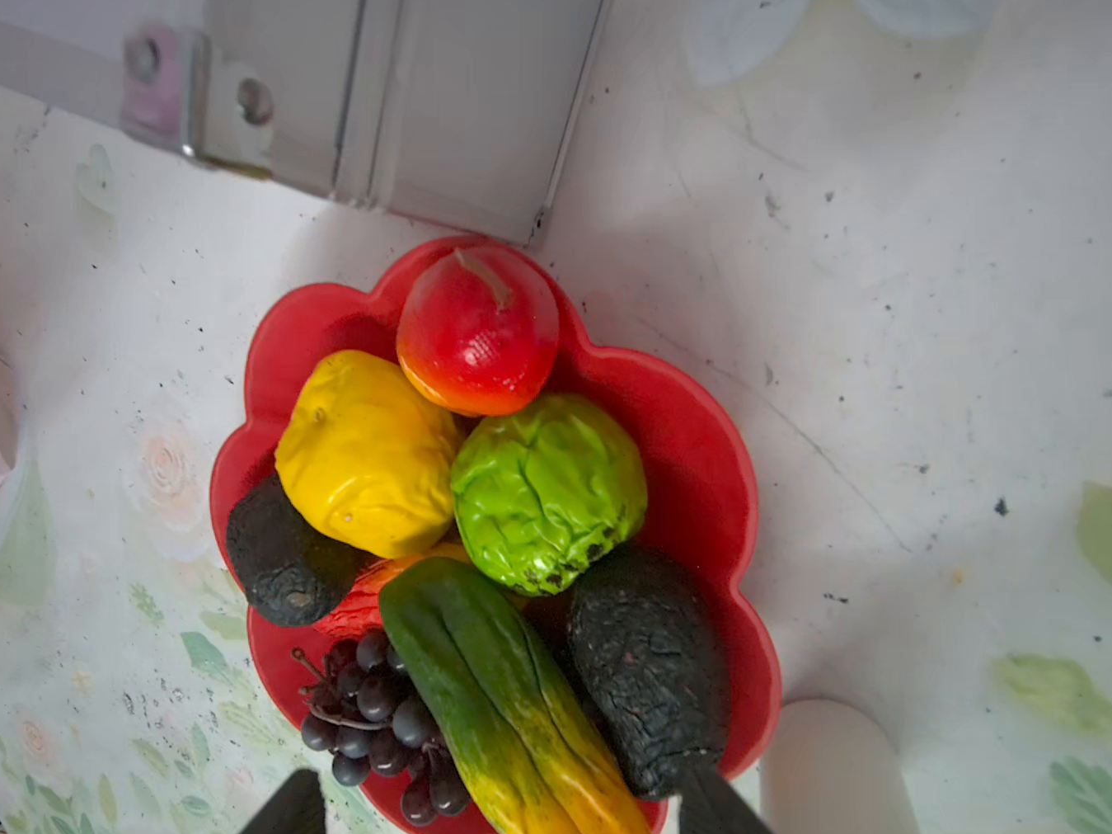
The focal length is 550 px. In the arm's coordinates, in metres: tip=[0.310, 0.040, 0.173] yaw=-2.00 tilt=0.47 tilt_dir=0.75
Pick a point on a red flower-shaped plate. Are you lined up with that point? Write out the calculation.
Red flower-shaped plate: at (701, 524)
Going straight down, the gripper lands at: (634, 542)
Offset right in the picture ≈ 0.020 m
Offset up in the picture ≈ 0.005 m
Picture right, in the arm's axes = (cos(yaw), sin(yaw)) = (cos(-2.00), sin(-2.00)) = (-0.416, -0.909)
Picture up, in the arm's axes = (-sin(yaw), cos(yaw)) = (0.909, -0.416)
Move = offset right × picture right + offset up × picture up = 0.020 × (-0.416, -0.909) + 0.005 × (0.909, -0.416) = (-0.004, -0.020) m
New position = tip + move = (0.310, 0.040) + (-0.004, -0.020) = (0.306, 0.020) m
Length of the move = √((-0.004)² + (-0.020)²) = 0.02040 m
Lined up (within 0.02 m)? 0.02040 ≥ 0.02, so no
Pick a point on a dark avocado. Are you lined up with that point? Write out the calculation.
Dark avocado: at (641, 637)
Going straight down, the gripper lands at: (634, 542)
Offset right in the picture ≈ 0.007 m
Offset up in the picture ≈ -0.022 m
Picture right, in the arm's axes = (cos(yaw), sin(yaw)) = (cos(-2.00), sin(-2.00)) = (-0.416, -0.909)
Picture up, in the arm's axes = (-sin(yaw), cos(yaw)) = (0.909, -0.416)
Move = offset right × picture right + offset up × picture up = 0.007 × (-0.416, -0.909) + (-0.022) × (0.909, -0.416) = (-0.023, 0.003) m
New position = tip + move = (0.310, 0.040) + (-0.023, 0.003) = (0.287, 0.043) m
Length of the move = √((-0.023)² + 0.003²) = 0.023 m
Lined up (within 0.02 m)? 0.023 ≥ 0.02, so no
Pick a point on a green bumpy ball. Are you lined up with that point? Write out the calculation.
Green bumpy ball: at (547, 468)
Going straight down, the gripper lands at: (634, 542)
Offset right in the picture ≈ -0.027 m
Offset up in the picture ≈ 0.026 m
Picture right, in the arm's axes = (cos(yaw), sin(yaw)) = (cos(-2.00), sin(-2.00)) = (-0.416, -0.909)
Picture up, in the arm's axes = (-sin(yaw), cos(yaw)) = (0.909, -0.416)
Move = offset right × picture right + offset up × picture up = -0.027 × (-0.416, -0.909) + 0.026 × (0.909, -0.416) = (0.035, 0.014) m
New position = tip + move = (0.310, 0.040) + (0.035, 0.014) = (0.345, 0.054) m
Length of the move = √(0.035² + 0.014²) = 0.038 m
Lined up (within 0.02 m)? 0.038 ≥ 0.02, so no
